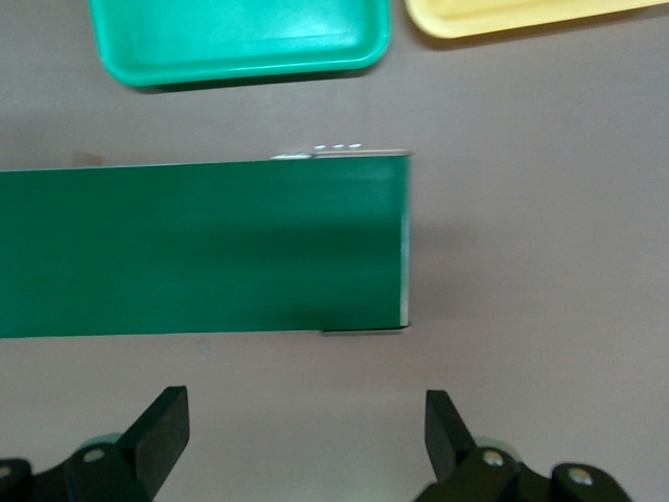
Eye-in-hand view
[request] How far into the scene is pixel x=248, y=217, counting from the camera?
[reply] 337 millimetres
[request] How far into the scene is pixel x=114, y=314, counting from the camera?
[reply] 359 millimetres
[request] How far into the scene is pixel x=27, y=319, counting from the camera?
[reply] 361 millimetres
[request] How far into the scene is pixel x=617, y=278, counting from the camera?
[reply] 421 millimetres
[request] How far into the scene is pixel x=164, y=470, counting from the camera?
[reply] 129 millimetres
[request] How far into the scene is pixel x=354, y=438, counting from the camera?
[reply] 471 millimetres
